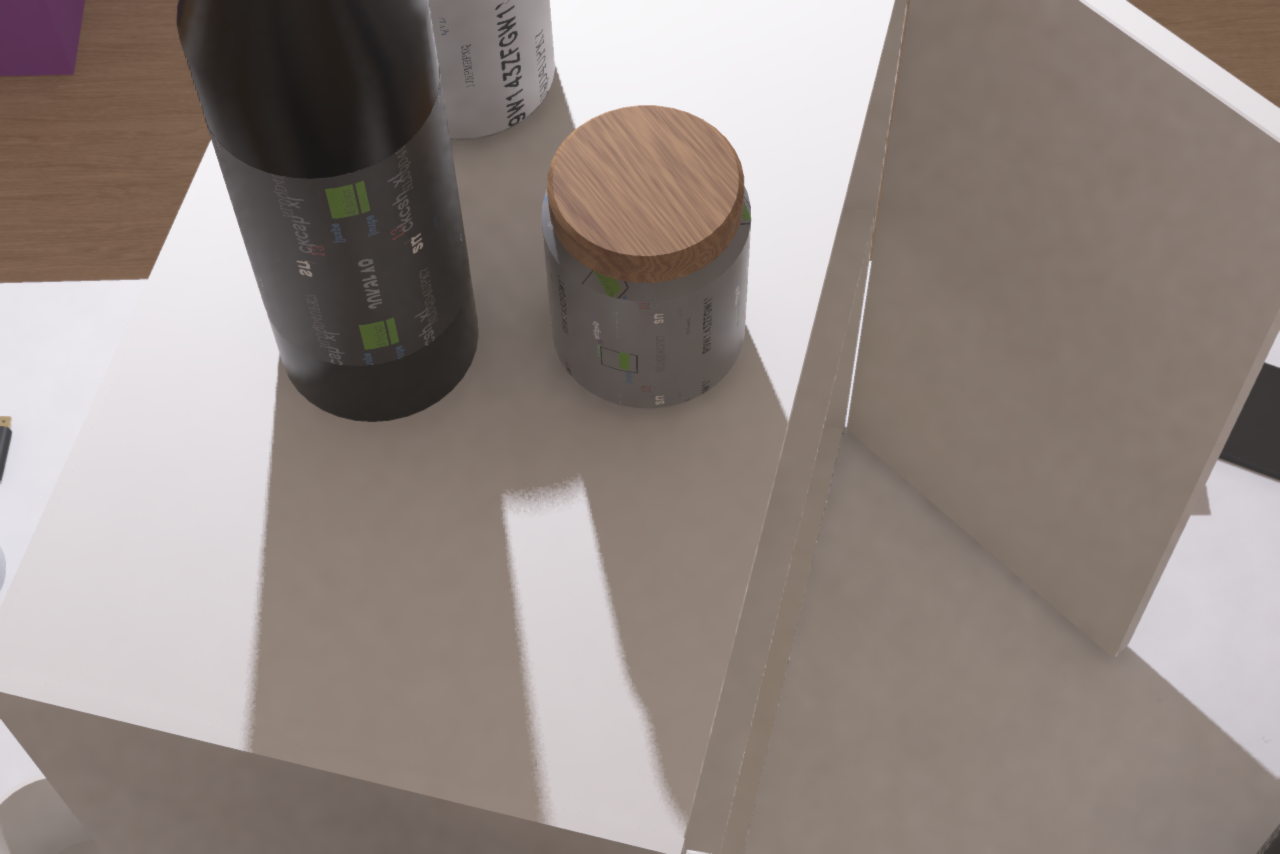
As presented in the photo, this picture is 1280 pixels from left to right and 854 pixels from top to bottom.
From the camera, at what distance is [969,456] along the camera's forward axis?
119.0cm

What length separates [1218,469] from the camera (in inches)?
50.39

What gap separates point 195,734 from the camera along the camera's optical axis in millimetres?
693

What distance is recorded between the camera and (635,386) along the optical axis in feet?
2.41

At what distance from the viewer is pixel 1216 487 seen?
127.4 cm

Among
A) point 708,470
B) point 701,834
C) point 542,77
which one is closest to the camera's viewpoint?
point 708,470

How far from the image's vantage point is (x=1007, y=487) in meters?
1.18

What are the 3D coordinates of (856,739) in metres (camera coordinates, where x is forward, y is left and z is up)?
(1.193, -0.128, -0.184)

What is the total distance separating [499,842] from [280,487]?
5.99 inches

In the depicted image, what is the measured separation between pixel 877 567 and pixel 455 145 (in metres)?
0.52

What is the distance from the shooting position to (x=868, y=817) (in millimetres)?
1169

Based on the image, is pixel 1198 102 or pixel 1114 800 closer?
pixel 1198 102

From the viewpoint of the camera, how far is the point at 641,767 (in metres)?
0.69

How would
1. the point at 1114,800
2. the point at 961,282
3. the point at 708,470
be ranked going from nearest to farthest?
1. the point at 708,470
2. the point at 961,282
3. the point at 1114,800

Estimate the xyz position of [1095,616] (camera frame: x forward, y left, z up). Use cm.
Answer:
(119.7, -27.0, -11.2)

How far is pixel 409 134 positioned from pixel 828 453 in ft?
2.26

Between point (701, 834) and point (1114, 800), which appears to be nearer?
point (701, 834)

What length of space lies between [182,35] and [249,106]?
31 millimetres

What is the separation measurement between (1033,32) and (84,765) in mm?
504

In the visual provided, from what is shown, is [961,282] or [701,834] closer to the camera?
[701,834]

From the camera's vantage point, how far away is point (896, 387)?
120.6cm

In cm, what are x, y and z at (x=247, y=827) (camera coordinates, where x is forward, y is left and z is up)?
(77.1, 15.0, -15.3)

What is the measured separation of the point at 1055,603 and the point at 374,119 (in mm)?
727
